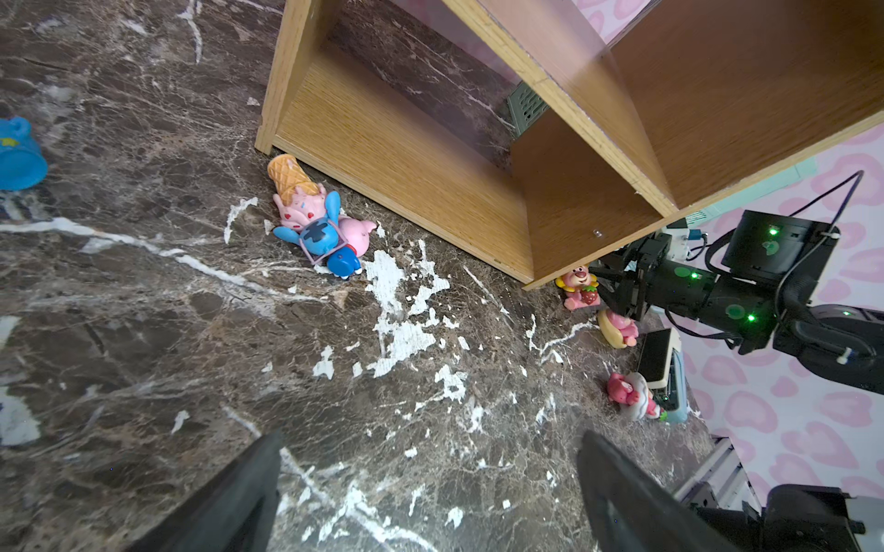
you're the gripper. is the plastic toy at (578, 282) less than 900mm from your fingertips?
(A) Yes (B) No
(A) Yes
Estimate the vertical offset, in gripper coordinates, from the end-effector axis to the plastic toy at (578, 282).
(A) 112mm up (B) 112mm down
(B) 112mm down
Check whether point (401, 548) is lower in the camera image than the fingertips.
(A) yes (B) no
(A) yes
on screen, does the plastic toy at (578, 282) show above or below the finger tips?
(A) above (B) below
(A) above
